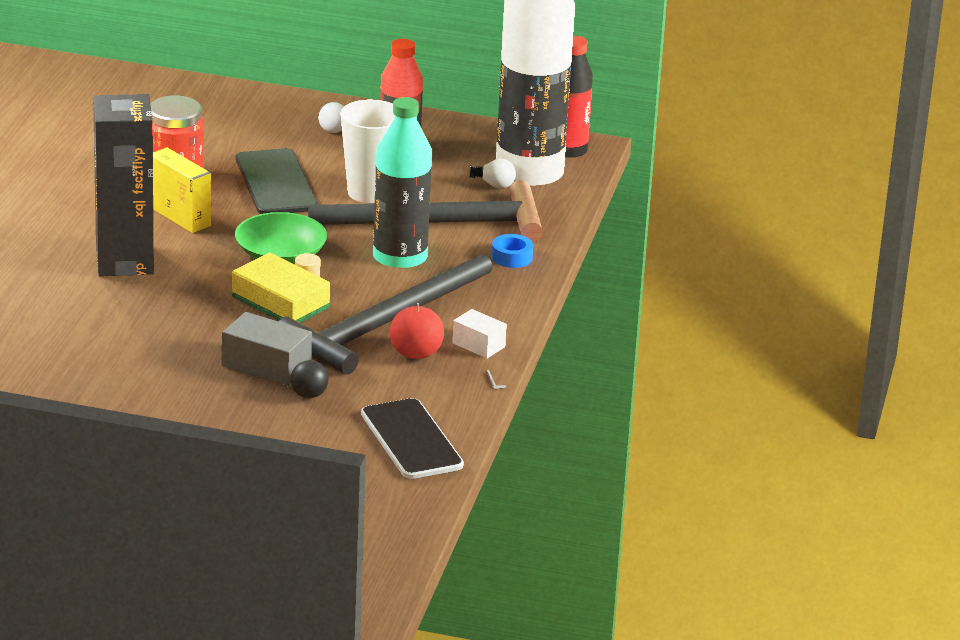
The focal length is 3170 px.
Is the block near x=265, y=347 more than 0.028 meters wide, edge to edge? Yes.
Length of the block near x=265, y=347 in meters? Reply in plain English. I'd put the block near x=265, y=347 at 0.10 meters.
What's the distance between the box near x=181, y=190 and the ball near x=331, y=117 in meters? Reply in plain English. They're about 0.31 meters apart.
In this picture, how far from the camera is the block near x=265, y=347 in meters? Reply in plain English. Roughly 3.56 meters.
